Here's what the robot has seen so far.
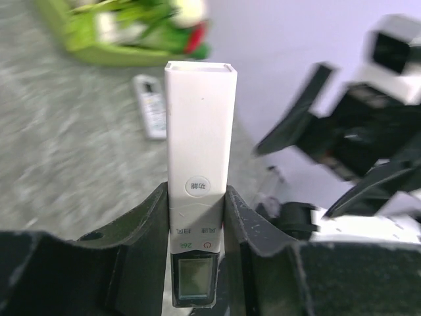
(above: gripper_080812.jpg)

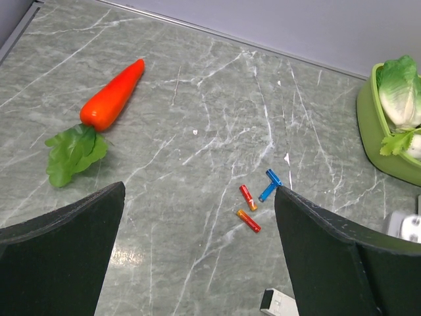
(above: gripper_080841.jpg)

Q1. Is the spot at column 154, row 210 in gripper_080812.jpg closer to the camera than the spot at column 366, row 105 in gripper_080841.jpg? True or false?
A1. True.

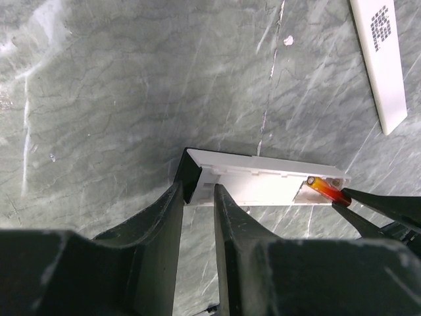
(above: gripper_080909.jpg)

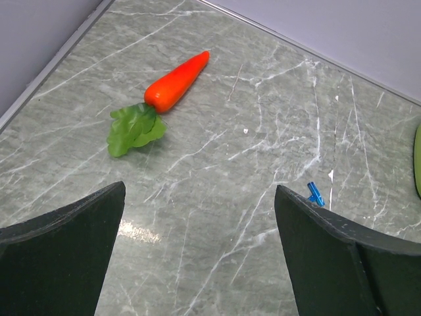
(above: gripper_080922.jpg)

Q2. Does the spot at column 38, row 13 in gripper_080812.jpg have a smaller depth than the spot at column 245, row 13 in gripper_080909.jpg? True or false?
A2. False.

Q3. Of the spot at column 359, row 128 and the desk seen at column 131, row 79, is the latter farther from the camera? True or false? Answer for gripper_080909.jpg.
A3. False.

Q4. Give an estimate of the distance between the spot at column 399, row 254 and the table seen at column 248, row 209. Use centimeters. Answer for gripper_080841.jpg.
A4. 36.0 cm.

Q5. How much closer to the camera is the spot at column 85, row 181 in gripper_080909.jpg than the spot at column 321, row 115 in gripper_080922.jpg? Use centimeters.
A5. 38.6 cm.

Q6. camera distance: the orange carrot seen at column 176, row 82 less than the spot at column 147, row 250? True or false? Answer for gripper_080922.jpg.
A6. False.

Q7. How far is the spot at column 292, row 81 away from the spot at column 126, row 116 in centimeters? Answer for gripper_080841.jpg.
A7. 38.4 cm.

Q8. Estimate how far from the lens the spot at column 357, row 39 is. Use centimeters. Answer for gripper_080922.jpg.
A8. 56.6 cm.

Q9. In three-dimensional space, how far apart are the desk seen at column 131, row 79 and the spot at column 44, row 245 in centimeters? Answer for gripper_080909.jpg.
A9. 10.3 cm.

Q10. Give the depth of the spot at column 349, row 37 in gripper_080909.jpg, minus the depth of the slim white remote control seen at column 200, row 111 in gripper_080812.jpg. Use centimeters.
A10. 6.1 cm.

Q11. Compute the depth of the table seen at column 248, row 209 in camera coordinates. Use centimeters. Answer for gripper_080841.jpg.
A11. 40.6 cm.

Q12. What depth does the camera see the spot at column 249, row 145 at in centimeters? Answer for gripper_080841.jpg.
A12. 46.7 cm.

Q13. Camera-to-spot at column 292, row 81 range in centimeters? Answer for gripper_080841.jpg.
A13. 59.0 cm.

